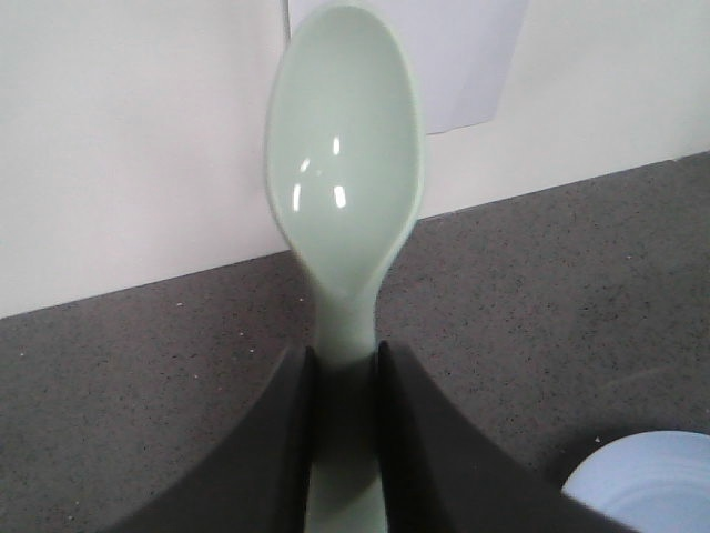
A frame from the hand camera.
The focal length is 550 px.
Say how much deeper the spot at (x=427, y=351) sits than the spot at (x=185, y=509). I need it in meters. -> The spot at (x=427, y=351) sits 0.422 m further back.
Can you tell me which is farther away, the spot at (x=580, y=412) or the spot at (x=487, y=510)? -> The spot at (x=580, y=412) is farther.
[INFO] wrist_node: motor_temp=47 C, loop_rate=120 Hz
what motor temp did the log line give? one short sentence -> The log gave a motor temp of 47 C.
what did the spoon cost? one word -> Unknown
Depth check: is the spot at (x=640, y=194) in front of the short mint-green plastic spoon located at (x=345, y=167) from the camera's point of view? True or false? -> False
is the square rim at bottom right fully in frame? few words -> Rim's curved, not square; cut off
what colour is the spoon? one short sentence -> The spoon is pale mint green.
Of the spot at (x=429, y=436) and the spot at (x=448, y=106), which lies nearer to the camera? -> The spot at (x=429, y=436), it seems.
